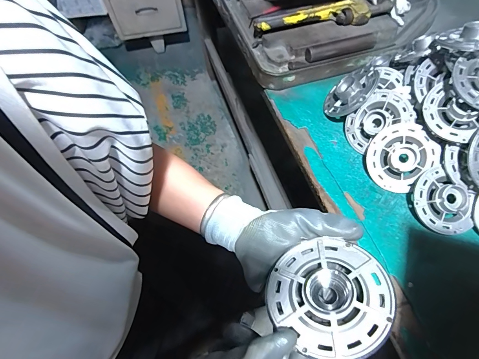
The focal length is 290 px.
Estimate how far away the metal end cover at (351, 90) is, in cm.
54.6
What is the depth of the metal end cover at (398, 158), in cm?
47.8
